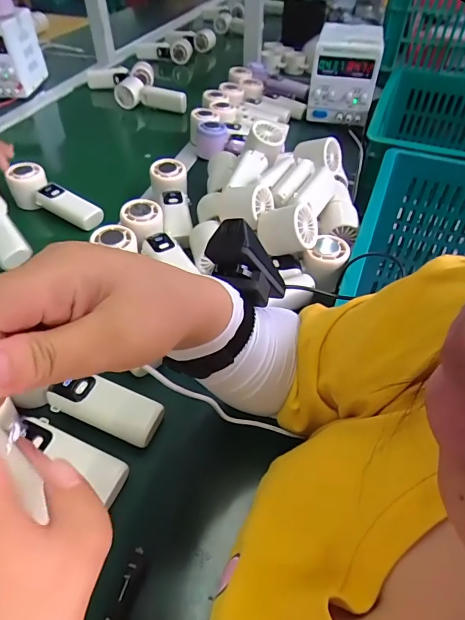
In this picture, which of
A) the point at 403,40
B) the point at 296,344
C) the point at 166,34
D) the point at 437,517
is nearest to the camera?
the point at 437,517

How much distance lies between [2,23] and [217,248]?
3.305ft

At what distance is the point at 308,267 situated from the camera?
494 mm

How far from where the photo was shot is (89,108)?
1.06 metres

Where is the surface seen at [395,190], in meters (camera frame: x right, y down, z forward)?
(0.292, -0.214, 0.717)

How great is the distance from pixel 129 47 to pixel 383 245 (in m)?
1.00

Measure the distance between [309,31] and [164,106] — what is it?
46.0 centimetres

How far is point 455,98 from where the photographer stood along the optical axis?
94.1 centimetres

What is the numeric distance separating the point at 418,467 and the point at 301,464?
8.5 centimetres

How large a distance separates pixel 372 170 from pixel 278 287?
574mm

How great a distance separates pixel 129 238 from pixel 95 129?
789mm

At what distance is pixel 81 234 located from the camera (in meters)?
0.60

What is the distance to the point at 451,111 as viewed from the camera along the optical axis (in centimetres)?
96.0

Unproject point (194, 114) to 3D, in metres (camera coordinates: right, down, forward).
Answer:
(-0.073, -0.372, 0.763)

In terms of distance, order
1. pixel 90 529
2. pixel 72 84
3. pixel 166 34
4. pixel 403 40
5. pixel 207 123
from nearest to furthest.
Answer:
1. pixel 90 529
2. pixel 207 123
3. pixel 403 40
4. pixel 72 84
5. pixel 166 34

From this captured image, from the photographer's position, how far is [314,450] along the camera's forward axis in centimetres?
26.4

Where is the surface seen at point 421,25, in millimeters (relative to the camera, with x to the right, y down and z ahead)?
(415, -624, 878)

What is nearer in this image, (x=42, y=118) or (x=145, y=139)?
(x=145, y=139)

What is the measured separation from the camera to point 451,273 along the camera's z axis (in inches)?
9.31

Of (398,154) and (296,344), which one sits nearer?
(296,344)

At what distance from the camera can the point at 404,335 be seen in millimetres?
234

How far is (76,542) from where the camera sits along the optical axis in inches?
4.46

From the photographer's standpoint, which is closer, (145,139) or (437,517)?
(437,517)
